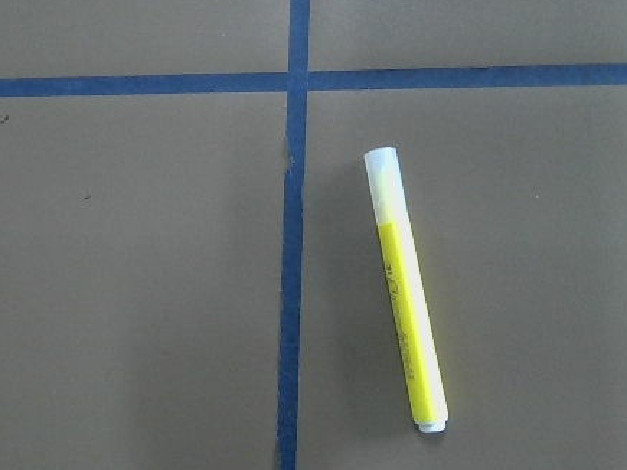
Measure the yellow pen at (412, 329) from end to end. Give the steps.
True span: about 13.3 cm
Edge pixels: (377, 148), (433, 431)
Span in pixels = sqrt((433 - 377)^2 + (431 - 148)^2) = 288 px
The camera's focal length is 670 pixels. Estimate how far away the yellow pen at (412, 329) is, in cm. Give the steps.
Depth = focal length * true span / span in pixels = 670 * 13.3 / 288 = 30.9 cm
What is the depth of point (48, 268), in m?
0.351
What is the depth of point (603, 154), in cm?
31.3
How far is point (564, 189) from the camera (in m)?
0.315
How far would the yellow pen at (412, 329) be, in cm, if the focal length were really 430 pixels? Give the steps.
Depth = focal length * true span / span in pixels = 430 * 13.3 / 288 = 19.9 cm
